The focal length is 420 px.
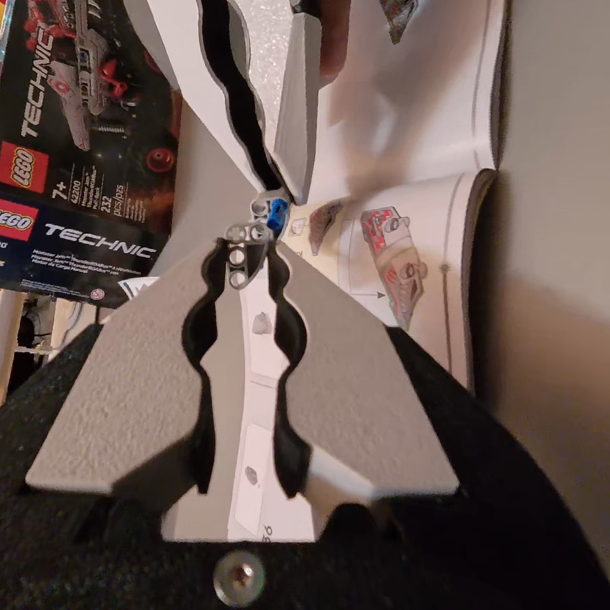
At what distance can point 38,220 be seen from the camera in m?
0.279

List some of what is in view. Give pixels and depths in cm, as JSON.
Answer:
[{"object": "open instruction booklet", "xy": [420, 249], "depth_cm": 16.2}, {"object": "set box", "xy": [79, 114], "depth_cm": 29.4}, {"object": "small grey Technic beam", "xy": [244, 261], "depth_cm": 14.5}]

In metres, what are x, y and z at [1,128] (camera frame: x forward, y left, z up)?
(0.254, 0.207, 0.120)

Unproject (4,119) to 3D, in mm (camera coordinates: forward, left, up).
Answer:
(257, 206, 128)

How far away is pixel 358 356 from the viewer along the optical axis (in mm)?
91

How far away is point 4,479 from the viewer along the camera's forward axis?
0.059m

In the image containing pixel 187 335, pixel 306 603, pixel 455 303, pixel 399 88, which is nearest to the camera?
pixel 306 603

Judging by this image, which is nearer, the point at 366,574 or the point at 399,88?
the point at 366,574

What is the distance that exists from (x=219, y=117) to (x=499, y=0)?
118mm

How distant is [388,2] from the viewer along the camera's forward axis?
0.700 ft

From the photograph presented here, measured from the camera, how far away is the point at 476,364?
161 mm

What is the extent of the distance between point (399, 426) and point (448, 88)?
0.159 metres

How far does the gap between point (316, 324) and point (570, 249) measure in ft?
0.319

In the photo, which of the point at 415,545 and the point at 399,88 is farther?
the point at 399,88

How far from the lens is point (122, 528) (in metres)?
0.056

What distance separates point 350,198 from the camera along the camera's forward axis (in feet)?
0.668

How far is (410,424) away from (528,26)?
0.541ft

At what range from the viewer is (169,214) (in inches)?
13.58
